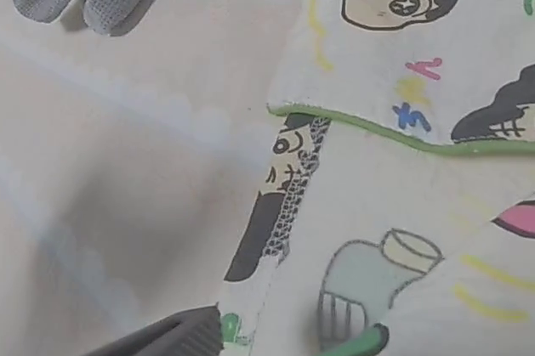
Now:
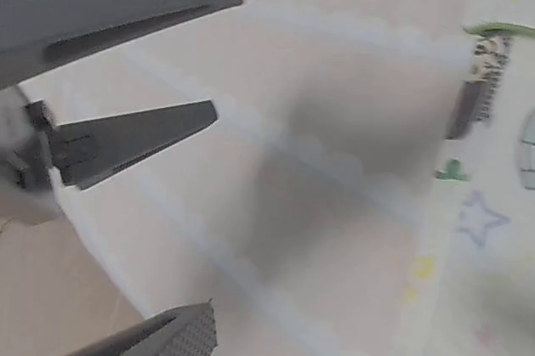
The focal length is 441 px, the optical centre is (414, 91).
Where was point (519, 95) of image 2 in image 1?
[325, 219]
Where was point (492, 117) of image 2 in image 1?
[287, 251]
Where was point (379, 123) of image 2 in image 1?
[159, 241]
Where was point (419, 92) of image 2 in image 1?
[205, 201]
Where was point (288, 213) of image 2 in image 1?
[63, 349]
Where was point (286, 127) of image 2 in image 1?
[71, 232]
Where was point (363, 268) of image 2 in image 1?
out of view
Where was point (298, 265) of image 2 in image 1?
out of view
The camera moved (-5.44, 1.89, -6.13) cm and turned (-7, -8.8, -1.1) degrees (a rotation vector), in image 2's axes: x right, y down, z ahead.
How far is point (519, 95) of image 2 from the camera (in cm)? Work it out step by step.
In image 1: (325, 219)
Lens distortion: small
Corrected for the turn = (325, 219) rotated by (7, 8.8, 1.1) degrees = (394, 159)
Parallax in x = 394 - 519 = -125 px
Pixels from centre = 394 - 414 = -20 px
Depth = (focal length · move right - pixels from centre · move ahead) / parallax = (441 · (-5.44) - (-20) · (-6.13)) / (-125) = (-2399.04 - 122.6) / (-125) = -2521.64 / (-125) = 20.2 cm
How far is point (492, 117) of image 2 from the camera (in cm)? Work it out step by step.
In image 1: (287, 251)
Lens distortion: too large to triangulate
Depth ≈ 19.7 cm
